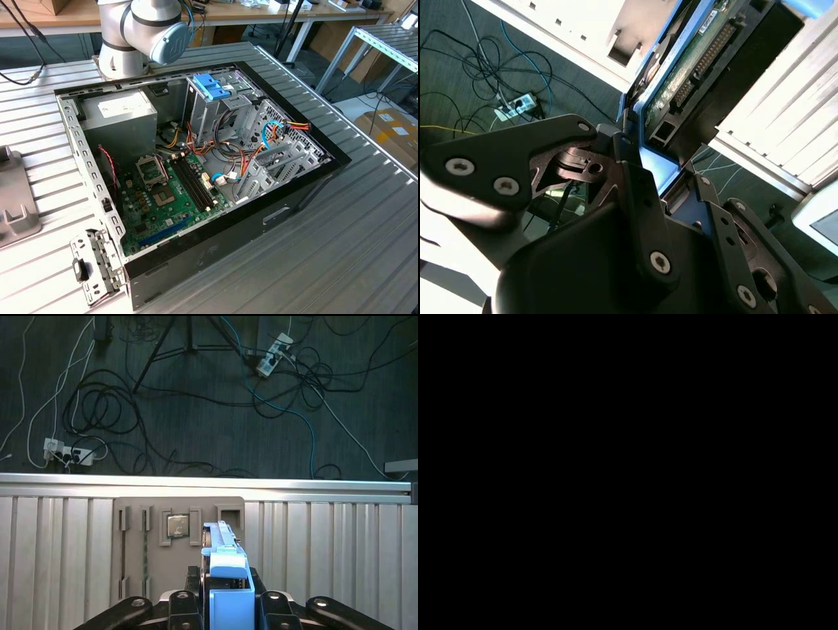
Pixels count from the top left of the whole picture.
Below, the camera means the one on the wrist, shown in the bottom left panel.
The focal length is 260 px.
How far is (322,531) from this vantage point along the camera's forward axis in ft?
1.41

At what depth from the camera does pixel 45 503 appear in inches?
16.15

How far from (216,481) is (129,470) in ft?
2.97

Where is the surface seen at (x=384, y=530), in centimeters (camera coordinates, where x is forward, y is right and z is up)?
(43.4, 29.8, -9.2)

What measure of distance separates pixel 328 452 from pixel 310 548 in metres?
0.99

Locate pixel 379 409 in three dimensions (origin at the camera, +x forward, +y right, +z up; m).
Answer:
(1.303, 0.869, 0.343)

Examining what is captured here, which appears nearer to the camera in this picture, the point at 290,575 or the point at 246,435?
the point at 290,575

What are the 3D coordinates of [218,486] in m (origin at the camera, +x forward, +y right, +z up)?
(0.426, 0.015, -0.015)

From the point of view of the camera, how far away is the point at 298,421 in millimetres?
1285

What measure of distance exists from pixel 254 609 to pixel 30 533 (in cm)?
42.3

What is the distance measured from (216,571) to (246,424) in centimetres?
120.0

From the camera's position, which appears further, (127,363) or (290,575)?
(127,363)

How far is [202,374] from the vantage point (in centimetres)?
127.4

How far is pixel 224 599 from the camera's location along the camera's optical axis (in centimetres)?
11.4

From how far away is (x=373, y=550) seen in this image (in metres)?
0.43

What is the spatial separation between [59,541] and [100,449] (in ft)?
2.99

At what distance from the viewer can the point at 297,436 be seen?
4.206 ft

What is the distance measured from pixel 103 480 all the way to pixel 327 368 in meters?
1.29

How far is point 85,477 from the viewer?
416 millimetres

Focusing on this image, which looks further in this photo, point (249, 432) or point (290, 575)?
point (249, 432)

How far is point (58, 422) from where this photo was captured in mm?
1242
